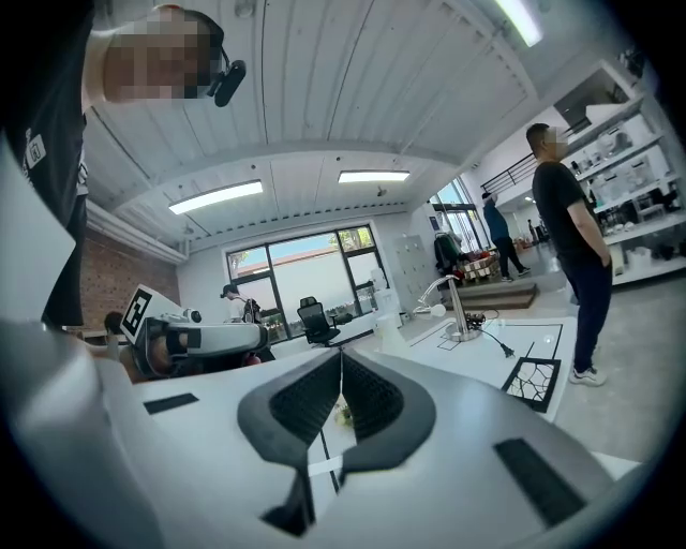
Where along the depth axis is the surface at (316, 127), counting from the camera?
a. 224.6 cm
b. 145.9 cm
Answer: b. 145.9 cm
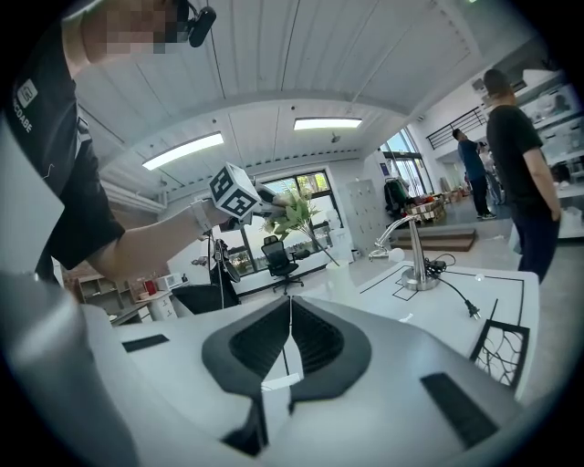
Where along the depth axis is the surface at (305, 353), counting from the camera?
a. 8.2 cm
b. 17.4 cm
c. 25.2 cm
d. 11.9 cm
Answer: a. 8.2 cm
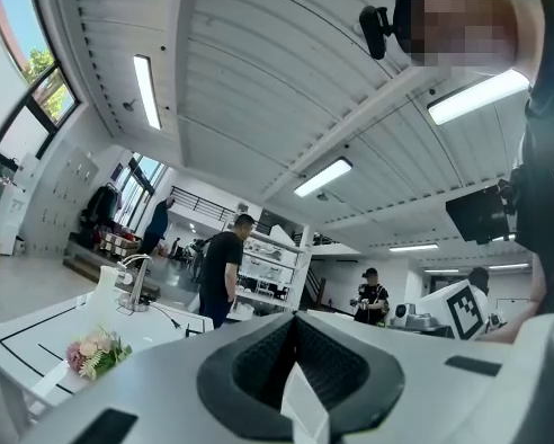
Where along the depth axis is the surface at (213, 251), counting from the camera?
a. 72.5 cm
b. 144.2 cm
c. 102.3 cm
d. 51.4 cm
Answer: b. 144.2 cm
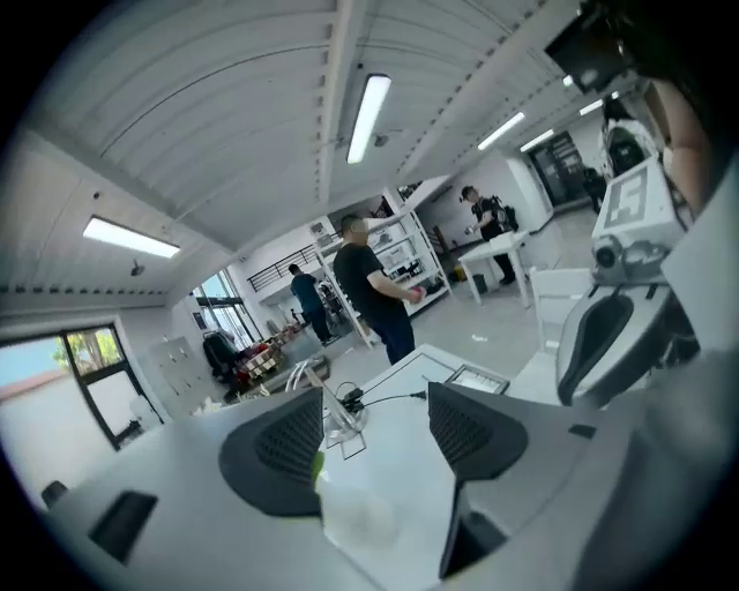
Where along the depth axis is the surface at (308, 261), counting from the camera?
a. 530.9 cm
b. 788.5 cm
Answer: a. 530.9 cm
